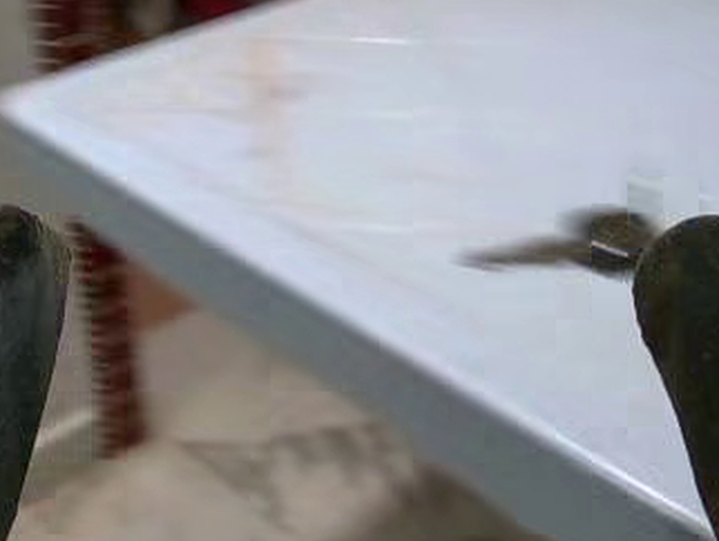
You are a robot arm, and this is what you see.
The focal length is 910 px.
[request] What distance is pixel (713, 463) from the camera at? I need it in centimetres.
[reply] approx. 9 cm
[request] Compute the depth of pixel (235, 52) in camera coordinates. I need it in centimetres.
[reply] approx. 55 cm
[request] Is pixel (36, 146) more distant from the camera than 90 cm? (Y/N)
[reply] N
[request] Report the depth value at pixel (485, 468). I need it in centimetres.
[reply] approx. 30 cm
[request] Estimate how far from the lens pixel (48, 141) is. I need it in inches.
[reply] approx. 18 in
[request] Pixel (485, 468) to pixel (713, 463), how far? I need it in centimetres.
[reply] approx. 22 cm
